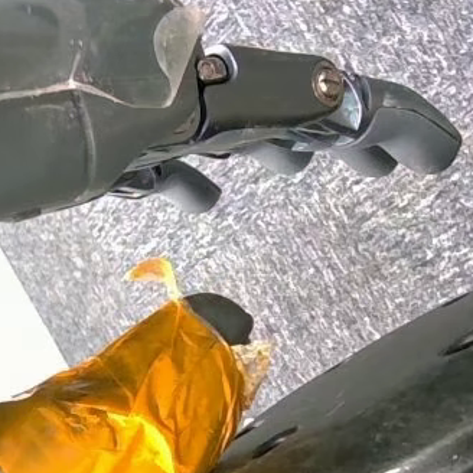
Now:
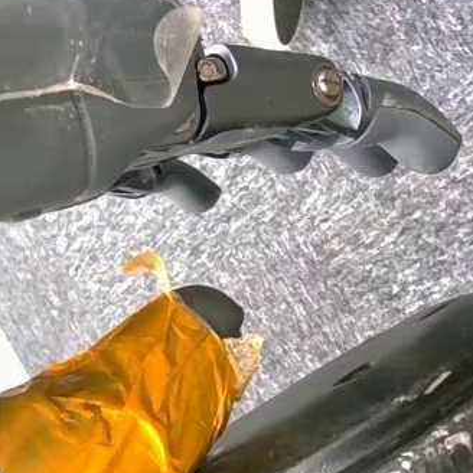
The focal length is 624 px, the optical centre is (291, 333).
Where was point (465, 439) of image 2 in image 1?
out of view
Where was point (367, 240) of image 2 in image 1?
[401, 203]
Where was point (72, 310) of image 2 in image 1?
[96, 272]
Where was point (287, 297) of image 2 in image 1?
[316, 262]
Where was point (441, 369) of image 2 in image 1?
out of view
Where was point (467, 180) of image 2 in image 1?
out of view
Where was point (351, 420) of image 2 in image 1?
out of view
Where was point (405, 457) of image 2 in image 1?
out of view
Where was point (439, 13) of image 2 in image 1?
out of view
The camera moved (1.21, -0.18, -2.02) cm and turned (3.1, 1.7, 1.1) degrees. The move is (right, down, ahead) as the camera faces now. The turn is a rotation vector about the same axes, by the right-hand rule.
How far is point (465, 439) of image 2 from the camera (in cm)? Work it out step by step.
Same point in image 1: out of view, so can't triangulate
Depth by eye ≈ 8.6 cm
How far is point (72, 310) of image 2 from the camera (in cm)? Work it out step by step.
Same point in image 1: (96, 272)
Lens distortion: small
Without the rotation = (96, 272) rotated by (-3.1, -1.7, -1.1) degrees = (75, 309)
Disparity in x = 75 - 72 = 3 px, too small to triangulate
Depth by eye ≈ 114.5 cm
